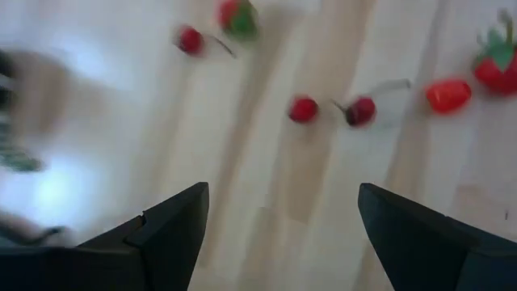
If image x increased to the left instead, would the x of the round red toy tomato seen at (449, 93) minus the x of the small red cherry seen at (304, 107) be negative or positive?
negative
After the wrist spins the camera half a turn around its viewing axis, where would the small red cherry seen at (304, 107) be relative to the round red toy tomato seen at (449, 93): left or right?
right
